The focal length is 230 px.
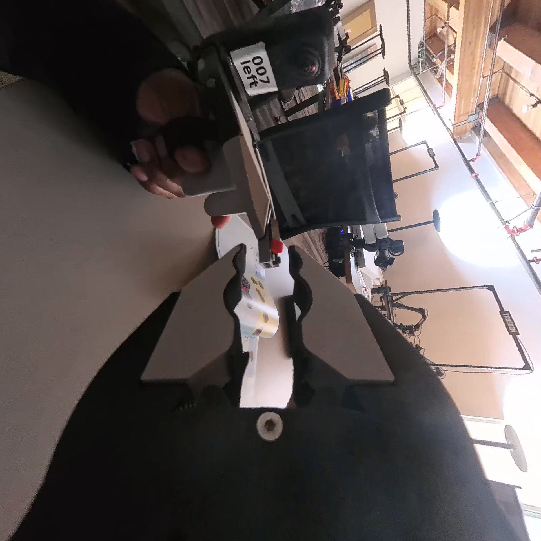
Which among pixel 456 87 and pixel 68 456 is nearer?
pixel 68 456

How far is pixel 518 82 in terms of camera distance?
3809 millimetres

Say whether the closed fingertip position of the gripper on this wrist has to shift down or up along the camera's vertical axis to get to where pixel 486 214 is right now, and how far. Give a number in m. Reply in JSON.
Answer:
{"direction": "up", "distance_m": 0.939}

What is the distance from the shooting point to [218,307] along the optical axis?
8.7cm

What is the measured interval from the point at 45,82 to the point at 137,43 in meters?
0.077

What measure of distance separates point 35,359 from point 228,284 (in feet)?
0.488

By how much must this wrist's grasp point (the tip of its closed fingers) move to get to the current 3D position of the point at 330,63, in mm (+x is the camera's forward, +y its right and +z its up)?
(36, 52, 158)

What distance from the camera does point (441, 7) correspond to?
181.56 inches

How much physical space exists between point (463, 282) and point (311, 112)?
3.637m

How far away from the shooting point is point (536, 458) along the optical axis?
242.4cm

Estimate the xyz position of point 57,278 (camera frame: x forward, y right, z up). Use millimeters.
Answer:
(161, -151, -6)

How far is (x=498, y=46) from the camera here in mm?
3598

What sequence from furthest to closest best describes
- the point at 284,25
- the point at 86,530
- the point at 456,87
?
the point at 456,87, the point at 284,25, the point at 86,530

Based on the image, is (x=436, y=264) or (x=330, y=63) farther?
(x=436, y=264)

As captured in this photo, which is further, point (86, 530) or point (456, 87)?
point (456, 87)

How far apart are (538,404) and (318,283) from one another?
4220 millimetres

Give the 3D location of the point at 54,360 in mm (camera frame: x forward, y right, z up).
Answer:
(153, -145, -61)

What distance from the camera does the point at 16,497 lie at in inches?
5.12

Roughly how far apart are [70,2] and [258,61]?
5.12 inches

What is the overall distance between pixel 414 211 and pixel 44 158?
17.817 ft

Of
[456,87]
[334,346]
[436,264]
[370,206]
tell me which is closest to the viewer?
[334,346]

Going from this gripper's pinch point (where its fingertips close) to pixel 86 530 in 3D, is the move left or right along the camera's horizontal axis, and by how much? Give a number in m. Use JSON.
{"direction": "left", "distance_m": 0.029}

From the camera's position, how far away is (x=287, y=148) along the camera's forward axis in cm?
83.0

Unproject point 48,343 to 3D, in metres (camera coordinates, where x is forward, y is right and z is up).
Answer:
(0.152, -0.148, -0.049)

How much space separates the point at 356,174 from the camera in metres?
0.767

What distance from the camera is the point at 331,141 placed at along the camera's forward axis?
73.0 centimetres

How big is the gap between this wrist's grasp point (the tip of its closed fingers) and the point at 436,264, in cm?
469.3
